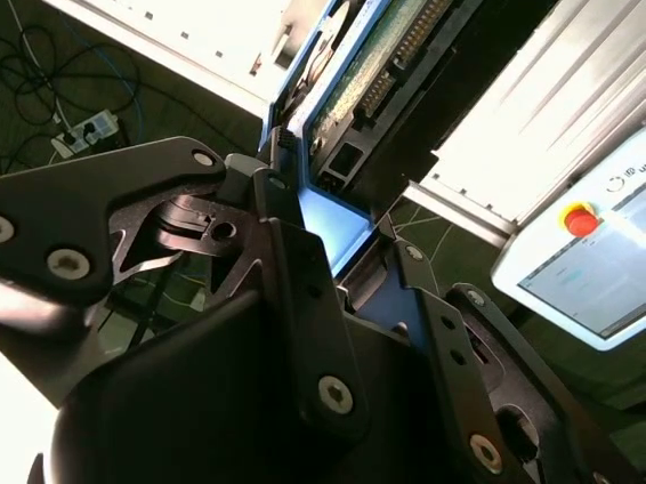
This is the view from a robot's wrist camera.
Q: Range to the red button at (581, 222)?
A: Estimated at 476 millimeters.
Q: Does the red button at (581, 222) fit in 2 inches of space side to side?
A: yes
